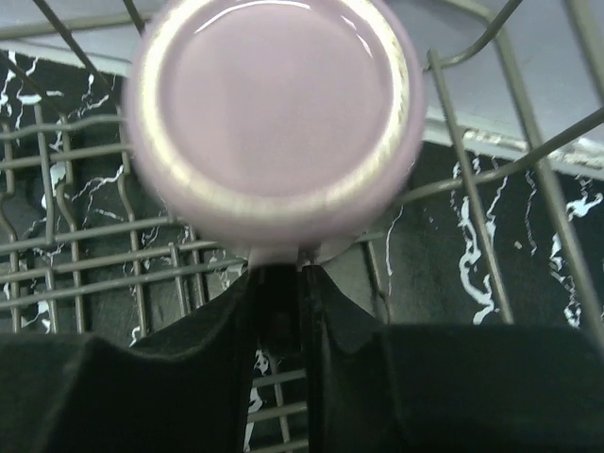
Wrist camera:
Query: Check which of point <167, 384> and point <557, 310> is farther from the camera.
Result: point <557, 310>
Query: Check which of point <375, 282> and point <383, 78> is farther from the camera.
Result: point <375, 282>
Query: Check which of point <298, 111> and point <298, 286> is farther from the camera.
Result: point <298, 286>
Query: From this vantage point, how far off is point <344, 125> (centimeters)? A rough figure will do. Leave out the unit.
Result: 10
